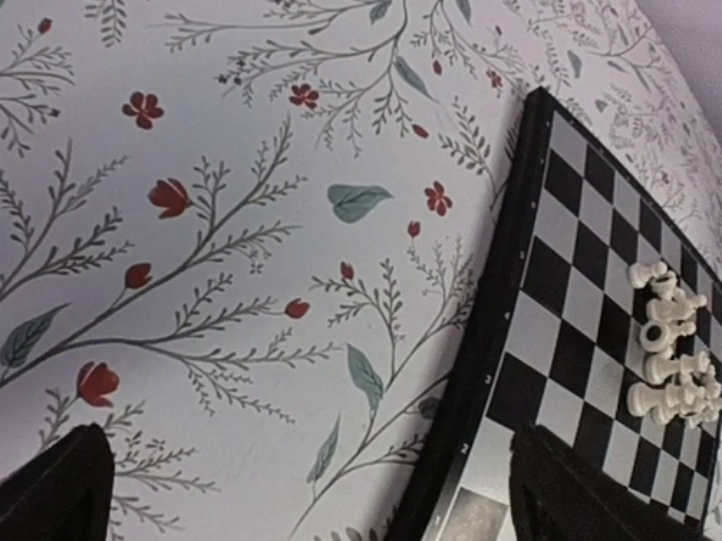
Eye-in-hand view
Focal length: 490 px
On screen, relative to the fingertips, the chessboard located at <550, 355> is higher.
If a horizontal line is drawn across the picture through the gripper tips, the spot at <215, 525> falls below it.
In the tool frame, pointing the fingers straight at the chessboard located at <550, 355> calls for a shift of 115 mm to the right and 65 mm down.
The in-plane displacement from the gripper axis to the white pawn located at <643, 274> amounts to 205 mm to the right and 57 mm down.
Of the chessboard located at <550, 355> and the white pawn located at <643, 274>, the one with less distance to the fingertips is the chessboard.
